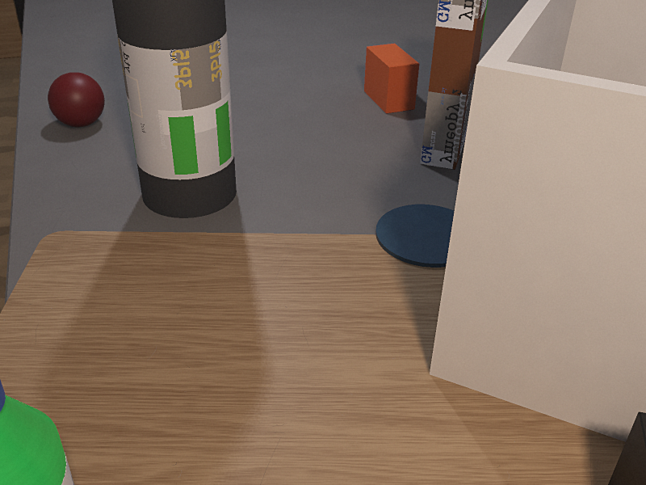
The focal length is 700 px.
<question>Say whether the ball at column 76, row 99 is located less than 55 cm from the camera that shot this. Yes or no?</question>
<answer>No.</answer>
<question>Say whether the coaster at column 417, row 234 is located less than 100 cm from the camera that shot this. Yes or no?</question>
<answer>Yes.</answer>
<question>Say whether the spot at pixel column 481, row 90 is located less than 77 cm from the camera that shot this. Yes or no?</question>
<answer>Yes.</answer>
<question>Say whether the block at column 391, row 78 is located less than 200 cm from the camera that shot this. Yes or no?</question>
<answer>Yes.</answer>
<question>Say whether the spot at pixel column 277, row 23 is located less than 200 cm from the camera that shot this. Yes or no?</question>
<answer>Yes.</answer>
